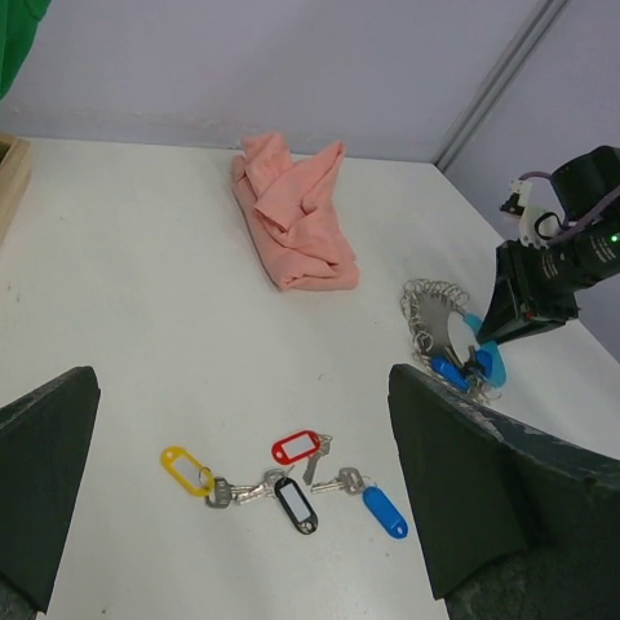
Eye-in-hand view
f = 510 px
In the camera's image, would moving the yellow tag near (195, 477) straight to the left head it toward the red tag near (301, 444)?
no

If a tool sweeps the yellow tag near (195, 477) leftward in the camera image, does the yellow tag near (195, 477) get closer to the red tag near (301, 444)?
no

